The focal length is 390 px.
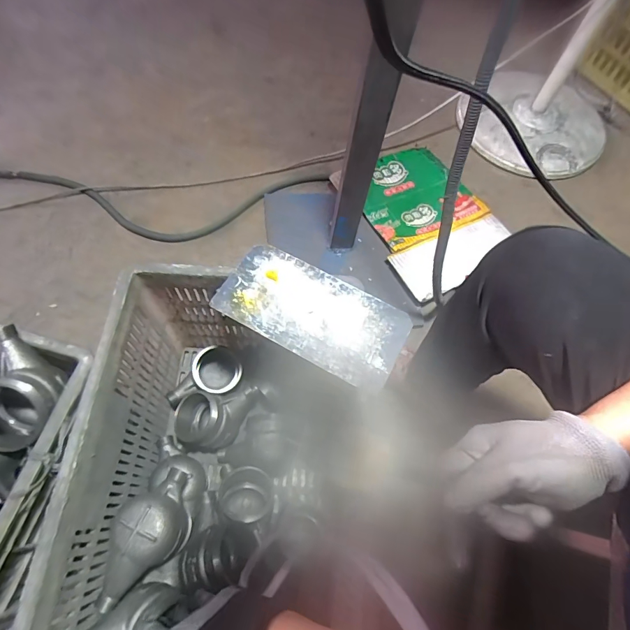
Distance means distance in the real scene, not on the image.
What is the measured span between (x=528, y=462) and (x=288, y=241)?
2.086 ft

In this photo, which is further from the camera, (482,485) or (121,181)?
(121,181)

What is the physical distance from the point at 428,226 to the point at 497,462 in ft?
2.112

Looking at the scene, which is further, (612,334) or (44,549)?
(44,549)

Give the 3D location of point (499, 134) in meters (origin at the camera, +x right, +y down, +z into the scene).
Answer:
(0.424, -0.416, 0.905)

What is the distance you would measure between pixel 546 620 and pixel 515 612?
1.46 inches

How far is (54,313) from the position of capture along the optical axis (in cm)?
73.4

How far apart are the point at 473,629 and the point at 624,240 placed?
865 mm

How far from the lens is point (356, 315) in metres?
0.493

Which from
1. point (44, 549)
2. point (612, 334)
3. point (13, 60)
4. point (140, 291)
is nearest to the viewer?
point (612, 334)

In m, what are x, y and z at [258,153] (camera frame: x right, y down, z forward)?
(-0.135, -0.388, 0.942)

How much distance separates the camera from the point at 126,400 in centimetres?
49.9

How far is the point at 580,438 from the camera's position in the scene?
267 millimetres

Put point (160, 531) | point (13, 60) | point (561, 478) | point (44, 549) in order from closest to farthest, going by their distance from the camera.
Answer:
point (561, 478) < point (44, 549) < point (160, 531) < point (13, 60)

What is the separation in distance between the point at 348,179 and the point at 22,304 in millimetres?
645

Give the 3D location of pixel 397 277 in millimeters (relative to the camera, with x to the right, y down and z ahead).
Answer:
(166, -75, 789)

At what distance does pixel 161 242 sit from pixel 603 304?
2.534 ft

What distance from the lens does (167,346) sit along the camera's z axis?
2.072ft

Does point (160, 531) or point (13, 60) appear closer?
point (160, 531)

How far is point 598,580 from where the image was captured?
1.711ft

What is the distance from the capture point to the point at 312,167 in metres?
0.910

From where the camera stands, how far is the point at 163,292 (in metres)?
0.543

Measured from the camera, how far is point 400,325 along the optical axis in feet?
1.607
